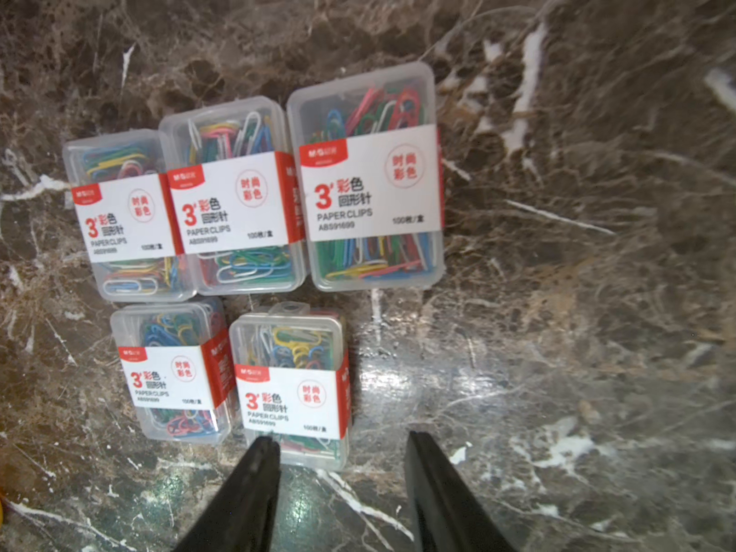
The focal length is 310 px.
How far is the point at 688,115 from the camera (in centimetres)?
11.3

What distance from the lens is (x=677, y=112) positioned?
0.371ft

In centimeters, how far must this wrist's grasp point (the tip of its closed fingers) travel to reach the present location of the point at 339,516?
12.0

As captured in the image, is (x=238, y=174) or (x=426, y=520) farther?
(x=238, y=174)

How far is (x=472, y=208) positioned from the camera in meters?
0.129

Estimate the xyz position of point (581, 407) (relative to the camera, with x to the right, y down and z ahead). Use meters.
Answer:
(0.093, 0.054, 0.144)

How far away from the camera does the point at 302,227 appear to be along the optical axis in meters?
0.126

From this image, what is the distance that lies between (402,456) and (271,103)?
0.165 meters

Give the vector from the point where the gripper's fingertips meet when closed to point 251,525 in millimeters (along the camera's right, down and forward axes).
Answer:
(-21, 6, -22)

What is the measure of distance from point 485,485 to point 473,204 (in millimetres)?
131

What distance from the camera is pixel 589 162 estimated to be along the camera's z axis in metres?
0.120

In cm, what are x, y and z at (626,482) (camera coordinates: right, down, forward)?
(11.6, 8.7, 15.0)

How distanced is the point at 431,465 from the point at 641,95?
0.132m

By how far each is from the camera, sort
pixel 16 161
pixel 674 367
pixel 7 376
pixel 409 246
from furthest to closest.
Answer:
pixel 7 376
pixel 16 161
pixel 674 367
pixel 409 246

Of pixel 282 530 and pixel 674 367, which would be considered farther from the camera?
pixel 282 530

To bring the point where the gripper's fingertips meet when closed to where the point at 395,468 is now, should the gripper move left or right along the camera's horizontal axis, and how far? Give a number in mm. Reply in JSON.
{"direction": "right", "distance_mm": 22}

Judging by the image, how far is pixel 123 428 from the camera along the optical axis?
19.5cm

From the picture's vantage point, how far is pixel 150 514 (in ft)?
0.698

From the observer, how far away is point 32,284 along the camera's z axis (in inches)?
6.96

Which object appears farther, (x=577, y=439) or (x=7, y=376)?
(x=7, y=376)

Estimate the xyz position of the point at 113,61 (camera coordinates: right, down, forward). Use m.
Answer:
(-0.121, -0.094, 0.135)

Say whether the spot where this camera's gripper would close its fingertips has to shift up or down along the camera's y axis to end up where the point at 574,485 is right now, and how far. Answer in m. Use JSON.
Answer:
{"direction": "down", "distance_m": 0.042}

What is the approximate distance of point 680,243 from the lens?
0.404 ft

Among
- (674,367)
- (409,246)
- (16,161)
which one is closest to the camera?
(409,246)

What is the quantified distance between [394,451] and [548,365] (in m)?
0.085

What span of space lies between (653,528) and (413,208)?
0.179 metres

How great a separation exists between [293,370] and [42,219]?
0.174 meters
